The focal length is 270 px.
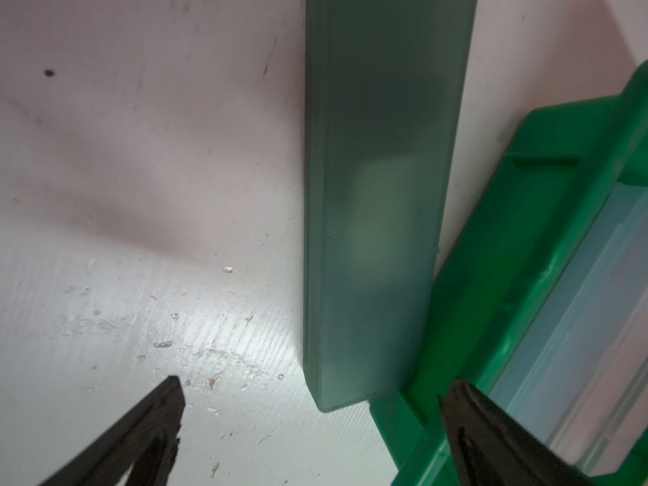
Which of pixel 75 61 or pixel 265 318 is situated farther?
pixel 265 318

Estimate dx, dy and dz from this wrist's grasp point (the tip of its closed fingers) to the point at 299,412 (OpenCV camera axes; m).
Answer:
(-0.012, 0.056, 0.085)

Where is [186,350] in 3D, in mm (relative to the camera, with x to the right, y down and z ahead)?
(-72, 52, 139)

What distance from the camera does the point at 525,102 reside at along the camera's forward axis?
17.2cm

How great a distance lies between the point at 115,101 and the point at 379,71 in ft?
0.34

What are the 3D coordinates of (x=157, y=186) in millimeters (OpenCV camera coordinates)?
(-71, -23, 112)

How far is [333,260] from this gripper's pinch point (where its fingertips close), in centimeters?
5.7

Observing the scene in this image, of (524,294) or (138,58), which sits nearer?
(138,58)

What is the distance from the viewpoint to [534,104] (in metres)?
0.17

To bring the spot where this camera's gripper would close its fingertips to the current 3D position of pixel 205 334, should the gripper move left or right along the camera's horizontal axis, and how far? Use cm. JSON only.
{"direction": "left", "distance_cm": 5.8}

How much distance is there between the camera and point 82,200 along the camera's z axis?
10.4cm

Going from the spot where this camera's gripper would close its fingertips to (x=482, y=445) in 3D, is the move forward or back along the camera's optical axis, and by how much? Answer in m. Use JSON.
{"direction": "back", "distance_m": 0.019}

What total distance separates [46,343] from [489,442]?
0.17m

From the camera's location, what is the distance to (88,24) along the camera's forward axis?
9.0 cm

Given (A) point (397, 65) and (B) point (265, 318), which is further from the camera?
(B) point (265, 318)

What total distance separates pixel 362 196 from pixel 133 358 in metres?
0.13

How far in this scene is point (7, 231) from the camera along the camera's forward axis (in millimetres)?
98

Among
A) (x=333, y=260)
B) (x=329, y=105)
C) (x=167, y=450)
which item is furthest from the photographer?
(x=333, y=260)

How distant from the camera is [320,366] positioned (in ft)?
0.49

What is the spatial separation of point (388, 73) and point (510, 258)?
0.356ft

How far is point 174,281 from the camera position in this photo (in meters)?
0.13

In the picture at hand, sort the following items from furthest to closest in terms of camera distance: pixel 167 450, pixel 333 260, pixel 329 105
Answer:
pixel 333 260 → pixel 329 105 → pixel 167 450

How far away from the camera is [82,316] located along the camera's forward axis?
11.6cm

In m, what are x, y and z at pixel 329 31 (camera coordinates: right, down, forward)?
(0.002, -0.075, 0.102)

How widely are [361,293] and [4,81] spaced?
0.16 m

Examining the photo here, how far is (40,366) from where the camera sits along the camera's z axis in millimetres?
116

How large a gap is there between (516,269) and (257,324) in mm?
138
